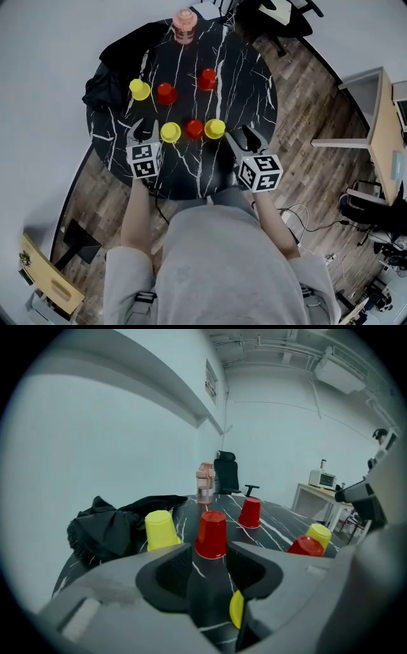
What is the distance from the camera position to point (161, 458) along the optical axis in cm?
60.5

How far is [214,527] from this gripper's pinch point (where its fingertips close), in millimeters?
49

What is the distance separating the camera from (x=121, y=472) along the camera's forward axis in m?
0.371

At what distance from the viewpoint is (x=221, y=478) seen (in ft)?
4.502

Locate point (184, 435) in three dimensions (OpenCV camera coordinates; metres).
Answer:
(-0.205, -0.540, 0.782)

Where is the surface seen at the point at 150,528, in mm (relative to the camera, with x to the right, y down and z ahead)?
(-98, 61, 149)

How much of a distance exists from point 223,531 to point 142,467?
55.5cm

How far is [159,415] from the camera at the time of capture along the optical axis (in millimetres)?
492

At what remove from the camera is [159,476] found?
60.9cm

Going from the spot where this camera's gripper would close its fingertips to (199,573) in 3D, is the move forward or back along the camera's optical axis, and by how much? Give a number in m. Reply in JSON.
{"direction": "forward", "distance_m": 0.023}

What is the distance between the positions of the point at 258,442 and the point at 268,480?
0.655 metres

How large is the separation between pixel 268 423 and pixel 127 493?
2019mm

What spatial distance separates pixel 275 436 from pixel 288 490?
0.946 metres

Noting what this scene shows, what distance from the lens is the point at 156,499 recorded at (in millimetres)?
322

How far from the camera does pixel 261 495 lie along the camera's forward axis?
1575mm

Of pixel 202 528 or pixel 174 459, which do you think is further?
pixel 174 459

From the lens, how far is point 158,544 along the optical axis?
0.155 metres

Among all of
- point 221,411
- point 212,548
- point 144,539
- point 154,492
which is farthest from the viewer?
point 221,411

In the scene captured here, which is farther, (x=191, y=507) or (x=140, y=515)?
(x=191, y=507)

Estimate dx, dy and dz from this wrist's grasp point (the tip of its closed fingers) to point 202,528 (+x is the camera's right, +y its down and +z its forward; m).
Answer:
(-0.015, 0.009, 0.057)

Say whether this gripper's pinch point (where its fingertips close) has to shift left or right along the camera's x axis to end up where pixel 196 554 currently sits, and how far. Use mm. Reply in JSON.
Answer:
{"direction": "left", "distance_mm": 27}

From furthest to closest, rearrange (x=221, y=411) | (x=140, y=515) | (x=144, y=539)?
(x=221, y=411), (x=140, y=515), (x=144, y=539)

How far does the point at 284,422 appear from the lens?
3.593 ft

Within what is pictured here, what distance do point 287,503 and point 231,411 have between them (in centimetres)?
191.1

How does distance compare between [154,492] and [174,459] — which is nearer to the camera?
[154,492]

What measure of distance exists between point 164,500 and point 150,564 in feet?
0.967

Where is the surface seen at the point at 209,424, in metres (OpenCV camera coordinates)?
(0.036, -0.841, 0.989)
